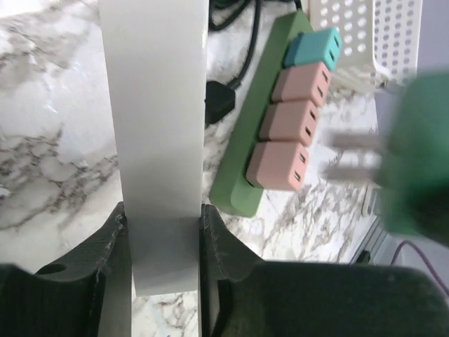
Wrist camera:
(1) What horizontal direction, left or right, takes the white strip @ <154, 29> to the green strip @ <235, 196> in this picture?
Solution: right
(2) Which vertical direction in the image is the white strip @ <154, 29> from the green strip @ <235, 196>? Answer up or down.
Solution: up
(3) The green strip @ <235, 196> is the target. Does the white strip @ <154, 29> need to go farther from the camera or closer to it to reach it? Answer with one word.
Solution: farther
